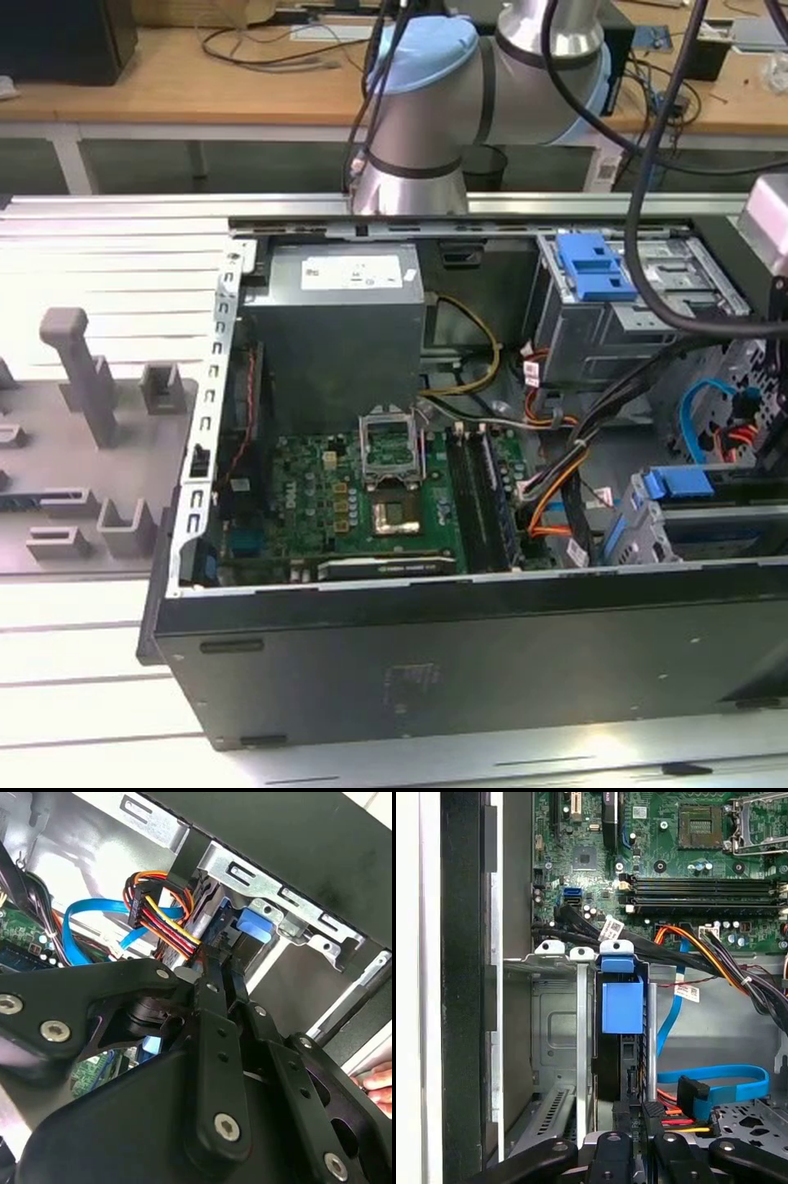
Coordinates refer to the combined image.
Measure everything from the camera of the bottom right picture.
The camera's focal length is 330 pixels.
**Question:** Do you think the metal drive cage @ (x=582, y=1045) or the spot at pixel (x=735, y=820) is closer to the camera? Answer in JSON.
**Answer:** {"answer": "metal drive cage @ (x=582, y=1045)"}

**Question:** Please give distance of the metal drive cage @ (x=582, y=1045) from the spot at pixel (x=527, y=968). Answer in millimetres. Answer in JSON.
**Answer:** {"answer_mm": 80}

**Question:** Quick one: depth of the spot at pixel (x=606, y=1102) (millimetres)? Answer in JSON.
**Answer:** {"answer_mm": 172}

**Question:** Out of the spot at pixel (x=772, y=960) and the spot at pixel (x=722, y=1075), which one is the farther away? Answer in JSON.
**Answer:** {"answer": "spot at pixel (x=772, y=960)"}

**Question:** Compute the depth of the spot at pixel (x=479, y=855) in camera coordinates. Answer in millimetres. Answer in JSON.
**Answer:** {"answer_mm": 154}

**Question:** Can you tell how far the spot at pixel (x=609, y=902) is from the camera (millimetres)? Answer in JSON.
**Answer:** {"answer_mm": 306}

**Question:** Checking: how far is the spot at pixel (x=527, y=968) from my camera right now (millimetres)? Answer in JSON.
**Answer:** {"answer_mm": 225}

